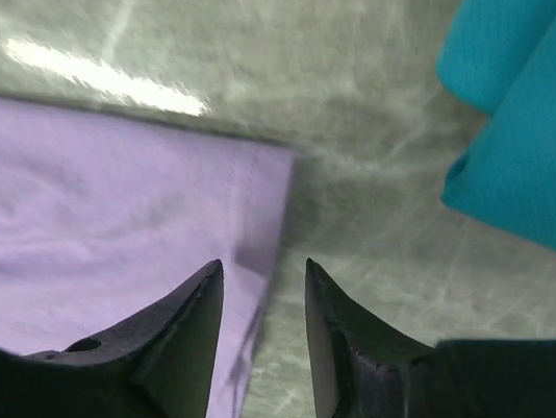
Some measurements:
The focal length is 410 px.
Camera-to-surface at (x=175, y=145) range? around 14.9 centimeters
How far does the camera sit from the surface at (x=272, y=183)? around 15.1 centimeters
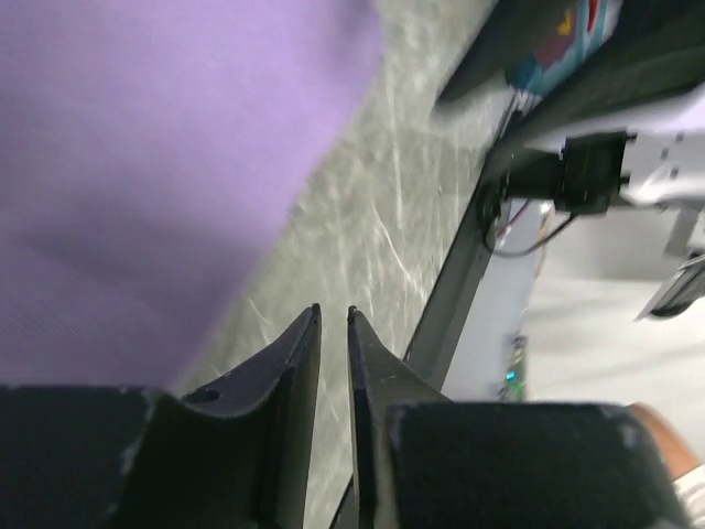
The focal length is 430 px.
Camera-to-surface at (x=660, y=32) range? around 11.3 centimeters
How far does the camera sit from the surface at (x=159, y=223)? around 14.5 centimeters
